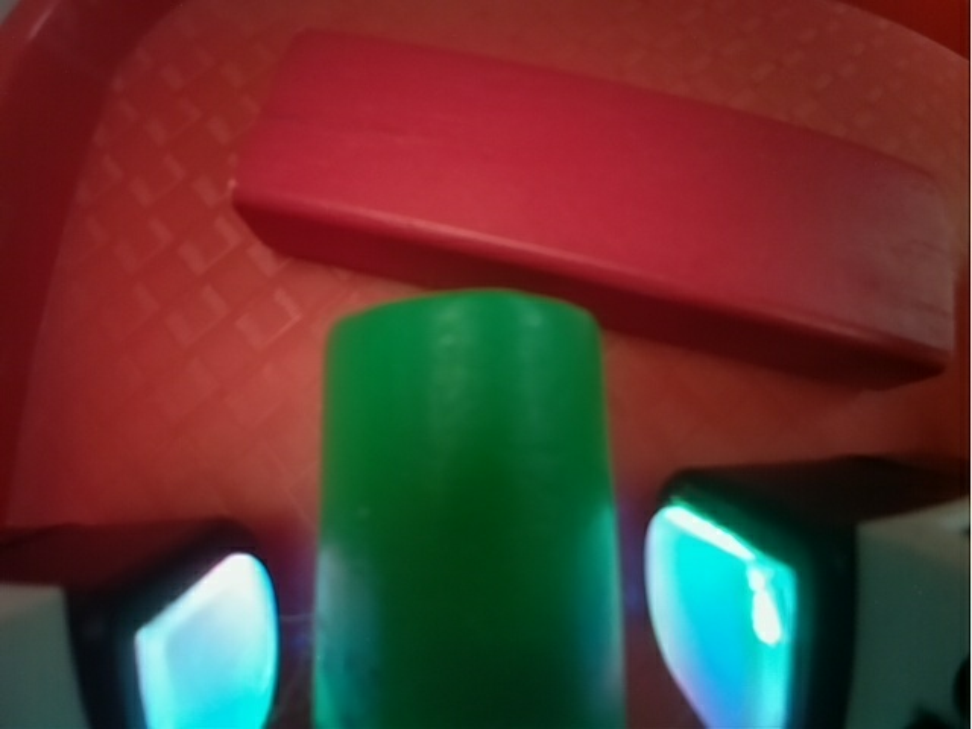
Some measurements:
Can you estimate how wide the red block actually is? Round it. Around 3 cm across.
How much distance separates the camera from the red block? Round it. Estimated at 6 cm.
